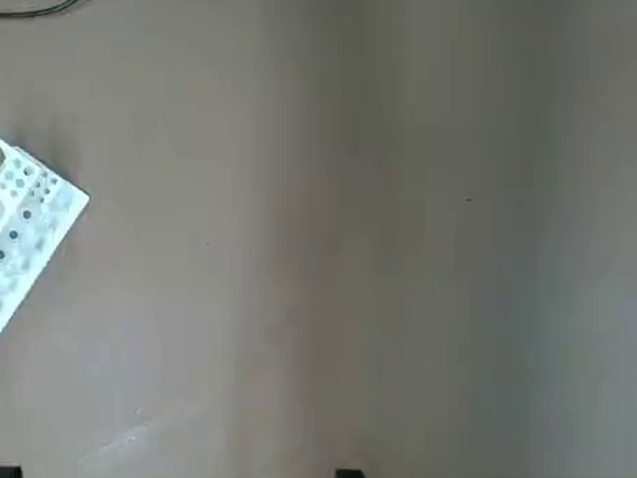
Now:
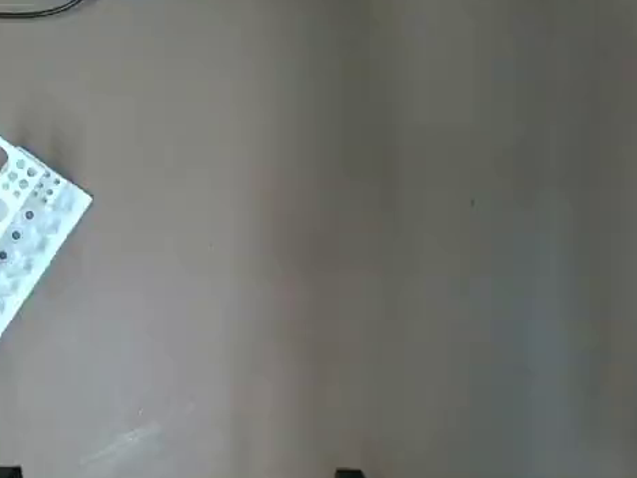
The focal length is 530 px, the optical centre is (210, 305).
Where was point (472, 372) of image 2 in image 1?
[470, 370]
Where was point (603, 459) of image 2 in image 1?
[601, 457]
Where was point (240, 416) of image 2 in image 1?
[238, 414]
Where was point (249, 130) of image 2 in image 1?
[246, 129]
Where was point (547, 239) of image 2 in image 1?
[544, 236]
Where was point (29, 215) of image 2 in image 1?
[26, 215]
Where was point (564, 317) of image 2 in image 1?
[561, 315]
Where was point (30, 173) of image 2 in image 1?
[27, 172]
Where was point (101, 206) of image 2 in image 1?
[99, 205]
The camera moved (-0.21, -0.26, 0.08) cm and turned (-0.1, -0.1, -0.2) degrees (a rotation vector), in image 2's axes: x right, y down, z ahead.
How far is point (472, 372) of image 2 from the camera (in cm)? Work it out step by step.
In image 1: (470, 370)
Lens distortion: small
Without the rotation = (470, 370) rotated by (0.1, 0.1, 0.2) degrees = (471, 370)
Disparity in y = 370 - 372 = -2 px, too small to triangulate
Depth by eye ≈ 61.8 cm
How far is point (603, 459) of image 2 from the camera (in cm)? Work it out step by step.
In image 1: (601, 457)
Lens distortion: small
Without the rotation = (601, 457) rotated by (0.1, 0.1, 0.2) degrees = (602, 458)
Disparity in x = 602 - 603 = -1 px, too small to triangulate
Depth by eye ≈ 63.0 cm
